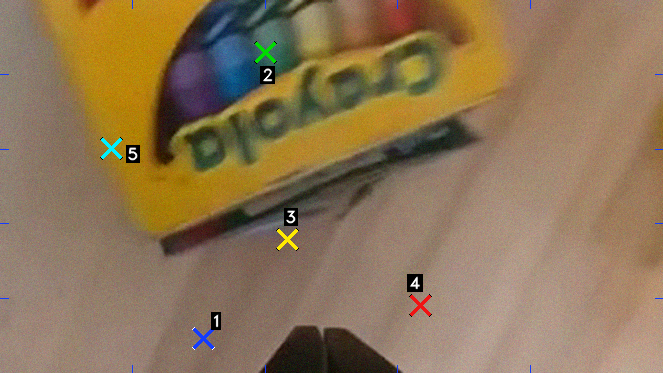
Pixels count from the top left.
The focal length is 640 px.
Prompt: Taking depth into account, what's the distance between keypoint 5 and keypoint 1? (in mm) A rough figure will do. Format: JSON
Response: {"result_mm": 56}

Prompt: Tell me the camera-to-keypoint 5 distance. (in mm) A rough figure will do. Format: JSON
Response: {"result_mm": 100}

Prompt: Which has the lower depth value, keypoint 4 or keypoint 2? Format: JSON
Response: {"result": "keypoint 2"}

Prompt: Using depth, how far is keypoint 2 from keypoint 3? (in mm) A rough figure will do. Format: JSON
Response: {"result_mm": 49}

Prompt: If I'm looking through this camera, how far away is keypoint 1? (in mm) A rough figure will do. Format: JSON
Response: {"result_mm": 139}

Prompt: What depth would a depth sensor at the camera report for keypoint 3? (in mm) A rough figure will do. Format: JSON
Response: {"result_mm": 141}

